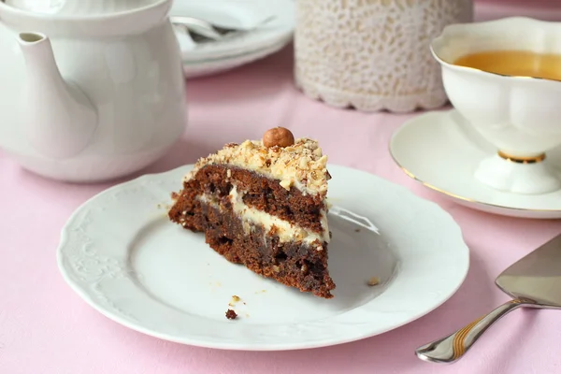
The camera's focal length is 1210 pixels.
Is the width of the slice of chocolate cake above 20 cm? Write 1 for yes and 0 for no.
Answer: 0
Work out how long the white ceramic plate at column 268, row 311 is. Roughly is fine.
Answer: 20 cm
